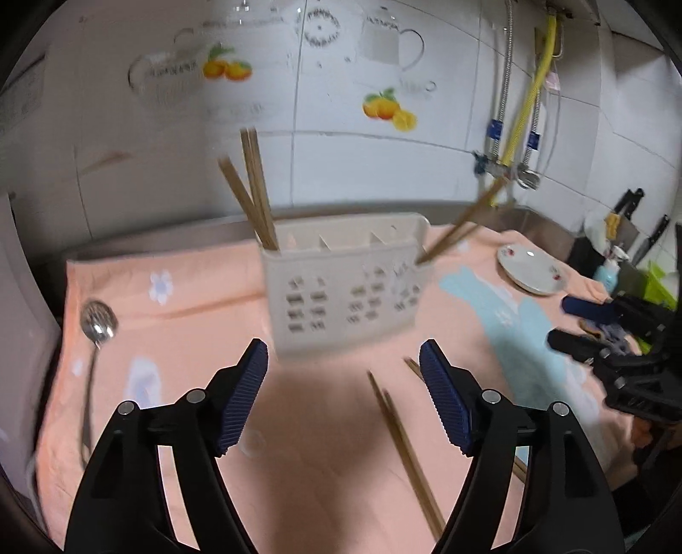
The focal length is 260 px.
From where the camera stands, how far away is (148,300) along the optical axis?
29.9cm

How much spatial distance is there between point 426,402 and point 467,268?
337 millimetres

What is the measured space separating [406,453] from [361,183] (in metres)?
0.373

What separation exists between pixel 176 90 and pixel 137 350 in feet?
1.106

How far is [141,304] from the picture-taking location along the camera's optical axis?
294mm

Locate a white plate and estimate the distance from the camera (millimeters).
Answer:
(531, 269), 504 millimeters

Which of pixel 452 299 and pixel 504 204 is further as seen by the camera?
pixel 504 204

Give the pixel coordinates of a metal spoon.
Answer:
(96, 337)

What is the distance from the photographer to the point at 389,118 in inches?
13.76

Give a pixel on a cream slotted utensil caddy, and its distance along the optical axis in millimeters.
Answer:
(345, 294), 253 millimeters

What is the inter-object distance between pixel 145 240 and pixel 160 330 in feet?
0.407

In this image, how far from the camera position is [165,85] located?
20.3 cm

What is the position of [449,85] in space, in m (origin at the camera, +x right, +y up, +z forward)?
(0.186, 0.332, 0.342)

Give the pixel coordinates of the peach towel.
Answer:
[192, 307]

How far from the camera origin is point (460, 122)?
39.3cm

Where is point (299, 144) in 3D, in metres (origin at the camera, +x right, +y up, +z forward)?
(-0.061, 0.181, 0.327)

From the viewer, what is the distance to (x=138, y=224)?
11.30 inches

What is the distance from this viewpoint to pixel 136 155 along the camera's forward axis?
23.6 cm

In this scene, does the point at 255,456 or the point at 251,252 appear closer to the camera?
the point at 255,456

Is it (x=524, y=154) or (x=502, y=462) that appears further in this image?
(x=524, y=154)

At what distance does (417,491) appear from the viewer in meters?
0.169
